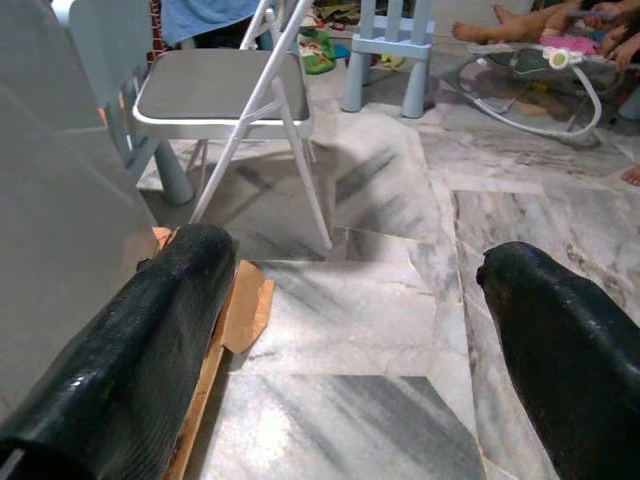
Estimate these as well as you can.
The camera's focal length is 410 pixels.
For this image, determine the depth of the point at (331, 215). Tell me briefly. Roughly 118.0 centimeters.
Is the point at (347, 413) nearer to the camera than the point at (553, 290), or the other way round? Answer in a sentence. It looks like the point at (553, 290) is nearer.
How far is the point at (386, 309) from me, looking through this camera? Answer in a sentence. Its depth is about 96.0 centimeters.
